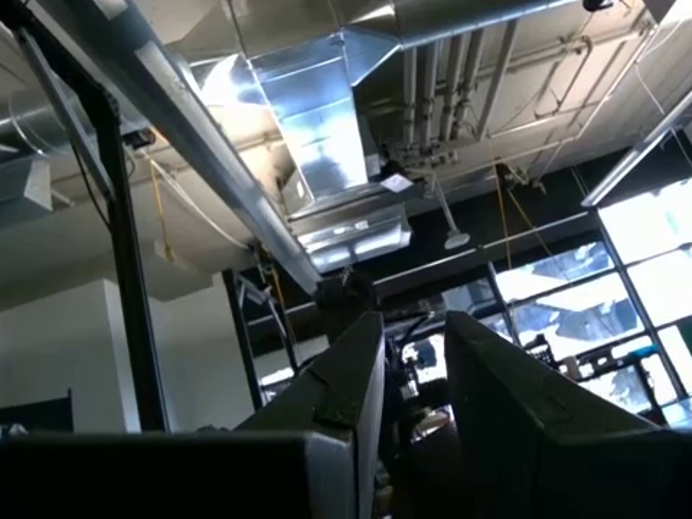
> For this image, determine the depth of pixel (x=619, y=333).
3.97 m from the camera.
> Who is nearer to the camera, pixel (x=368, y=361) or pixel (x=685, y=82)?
The nearer one is pixel (x=368, y=361).
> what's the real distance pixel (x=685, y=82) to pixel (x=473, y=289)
About 2.43 m, straight-line.
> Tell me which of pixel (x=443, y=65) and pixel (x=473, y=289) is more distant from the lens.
It's pixel (x=473, y=289).
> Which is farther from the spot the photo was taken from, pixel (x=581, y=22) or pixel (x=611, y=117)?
Pixel (x=611, y=117) is further away.
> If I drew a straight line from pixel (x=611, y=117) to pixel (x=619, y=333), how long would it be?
About 1.88 m apart.
